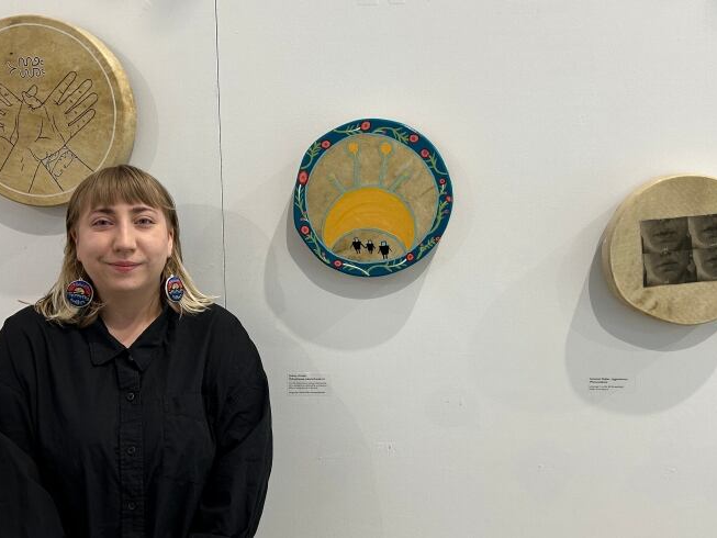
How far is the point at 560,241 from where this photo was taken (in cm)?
146

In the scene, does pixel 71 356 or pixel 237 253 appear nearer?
pixel 71 356

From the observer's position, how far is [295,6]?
55.8 inches

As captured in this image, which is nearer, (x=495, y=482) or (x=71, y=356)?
(x=71, y=356)

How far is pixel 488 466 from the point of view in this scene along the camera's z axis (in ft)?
4.94

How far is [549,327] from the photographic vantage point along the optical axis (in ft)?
4.85

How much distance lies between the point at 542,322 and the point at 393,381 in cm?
35

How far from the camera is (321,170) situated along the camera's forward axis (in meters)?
1.41

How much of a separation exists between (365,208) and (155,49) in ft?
1.87

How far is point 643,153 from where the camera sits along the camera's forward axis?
1.43 metres

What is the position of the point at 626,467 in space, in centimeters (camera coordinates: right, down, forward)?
(60, 44, 150)

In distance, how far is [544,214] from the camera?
1451 millimetres

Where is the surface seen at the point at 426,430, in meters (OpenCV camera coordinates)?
(0.15, 0.36, 1.50)

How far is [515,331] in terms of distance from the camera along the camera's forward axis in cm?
148

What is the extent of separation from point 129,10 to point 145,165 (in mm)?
331

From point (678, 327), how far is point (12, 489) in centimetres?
138

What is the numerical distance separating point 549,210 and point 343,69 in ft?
1.76

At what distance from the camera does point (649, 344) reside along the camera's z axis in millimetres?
1481

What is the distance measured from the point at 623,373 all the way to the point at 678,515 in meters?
0.35

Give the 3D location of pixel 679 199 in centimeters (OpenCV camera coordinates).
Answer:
(66, -14, 138)
